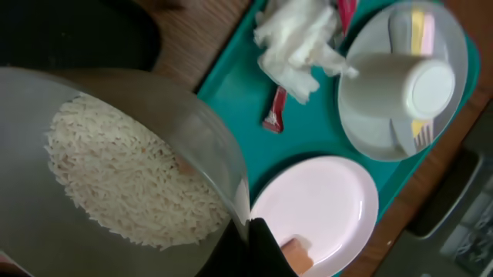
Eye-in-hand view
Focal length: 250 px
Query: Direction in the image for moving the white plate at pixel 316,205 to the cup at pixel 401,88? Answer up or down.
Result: Up.
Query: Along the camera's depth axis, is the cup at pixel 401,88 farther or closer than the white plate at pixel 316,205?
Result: Closer.
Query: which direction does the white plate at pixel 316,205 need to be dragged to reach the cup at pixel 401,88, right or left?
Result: Right.
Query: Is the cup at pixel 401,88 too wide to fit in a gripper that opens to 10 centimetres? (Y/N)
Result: N.
